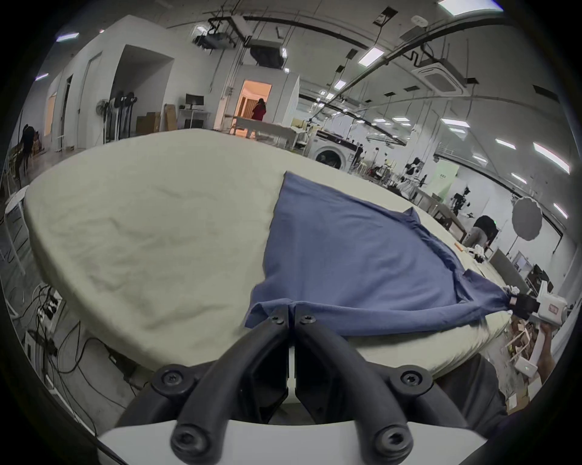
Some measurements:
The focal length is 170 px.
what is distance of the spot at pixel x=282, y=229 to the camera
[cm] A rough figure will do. About 25 cm from the camera.
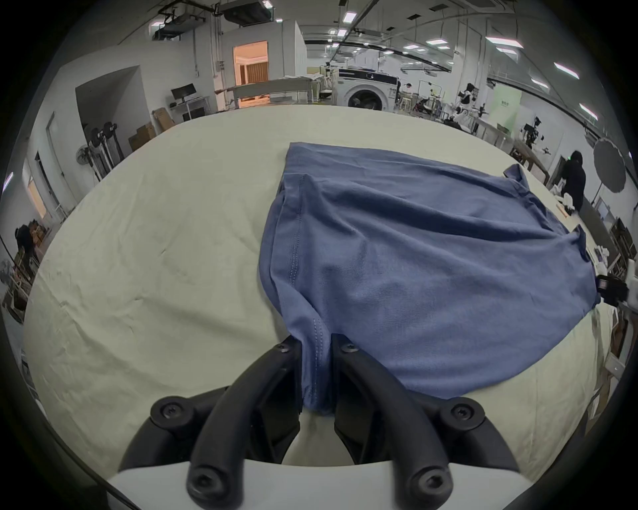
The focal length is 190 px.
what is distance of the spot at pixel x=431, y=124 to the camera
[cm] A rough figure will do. About 62 cm from the camera.
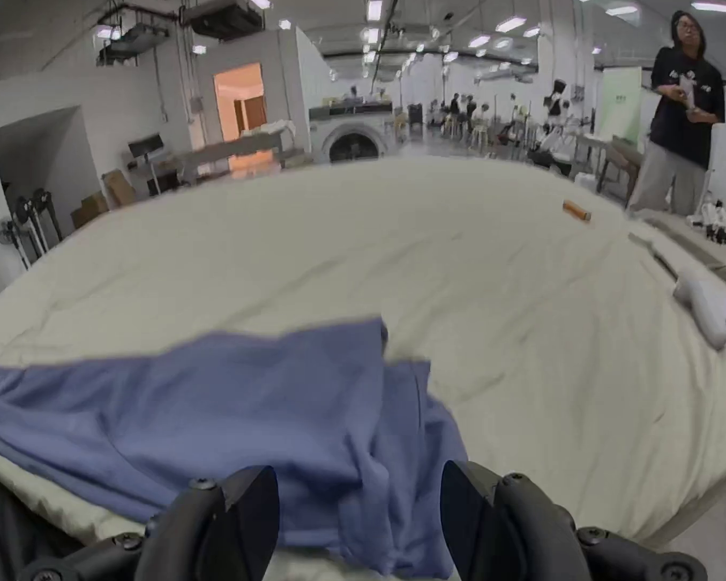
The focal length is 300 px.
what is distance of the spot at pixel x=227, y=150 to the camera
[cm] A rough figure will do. About 193 cm from the camera.
